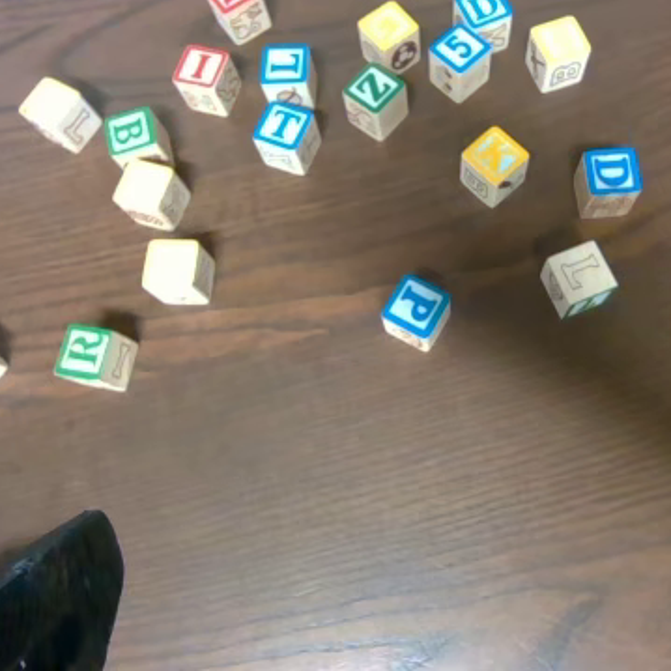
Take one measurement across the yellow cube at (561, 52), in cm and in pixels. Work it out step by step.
Physical size ≈ 4.0 cm
Opposite edges: (527, 64), (589, 43)
Size in pixels = √((589 - 527)² + (64 - 43)²) = 65 px
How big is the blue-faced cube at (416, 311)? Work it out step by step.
Physical size ≈ 3.4 cm
Opposite edges: (390, 297), (444, 327)
Size in pixels = √((444 - 390)² + (327 - 297)²) = 62 px
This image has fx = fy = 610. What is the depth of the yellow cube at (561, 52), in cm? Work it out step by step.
Distance from the camera = focal length · physical size / size in pixels = 610 · 4.0 / 65 = 37.5 cm
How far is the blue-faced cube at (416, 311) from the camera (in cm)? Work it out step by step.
Distance from the camera = focal length · physical size / size in pixels = 610 · 3.4 / 62 = 33.5 cm
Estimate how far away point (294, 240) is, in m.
0.386
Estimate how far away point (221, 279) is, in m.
0.381
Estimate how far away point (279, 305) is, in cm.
37.4
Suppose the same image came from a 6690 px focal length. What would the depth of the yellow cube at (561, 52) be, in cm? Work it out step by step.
Distance from the camera = focal length · physical size / size in pixels = 6690 · 4.0 / 65 = 411.7 cm
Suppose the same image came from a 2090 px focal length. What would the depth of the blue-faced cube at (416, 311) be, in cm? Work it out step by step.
Distance from the camera = focal length · physical size / size in pixels = 2090 · 3.4 / 62 = 114.6 cm
